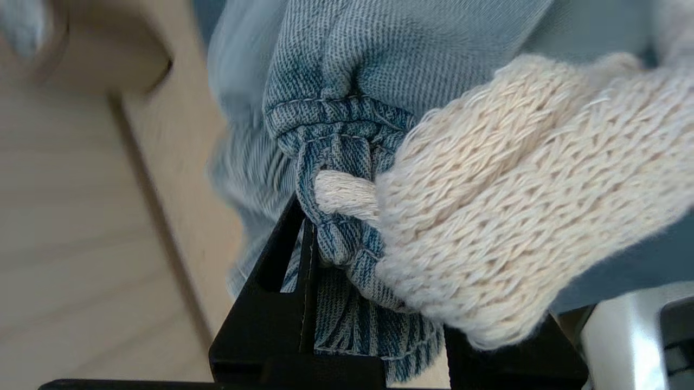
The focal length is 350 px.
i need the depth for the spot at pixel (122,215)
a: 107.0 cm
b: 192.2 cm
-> a: 107.0 cm
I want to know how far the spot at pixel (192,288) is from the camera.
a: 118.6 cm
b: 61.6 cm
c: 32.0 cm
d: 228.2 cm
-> a: 118.6 cm
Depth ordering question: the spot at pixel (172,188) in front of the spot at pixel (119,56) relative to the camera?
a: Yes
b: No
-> b: No
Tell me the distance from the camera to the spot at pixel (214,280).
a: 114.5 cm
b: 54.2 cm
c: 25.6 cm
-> a: 114.5 cm
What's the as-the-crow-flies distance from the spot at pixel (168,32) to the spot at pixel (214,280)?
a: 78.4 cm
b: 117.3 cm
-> a: 78.4 cm
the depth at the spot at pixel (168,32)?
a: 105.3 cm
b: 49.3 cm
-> a: 105.3 cm
